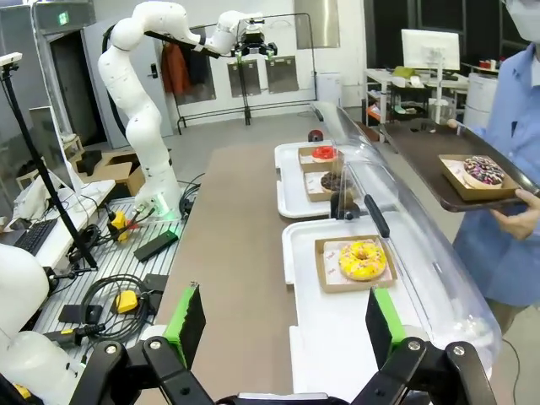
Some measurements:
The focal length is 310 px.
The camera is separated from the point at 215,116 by 4.50 m.
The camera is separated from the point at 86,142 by 4.49 m.
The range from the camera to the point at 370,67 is 4.10 m.
